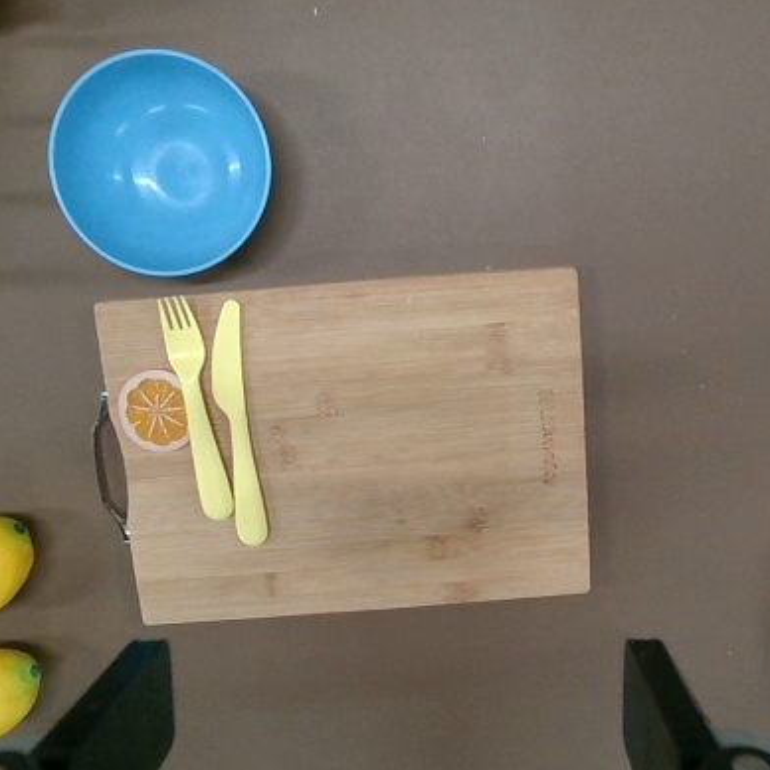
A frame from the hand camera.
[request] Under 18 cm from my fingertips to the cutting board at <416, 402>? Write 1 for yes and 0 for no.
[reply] 0
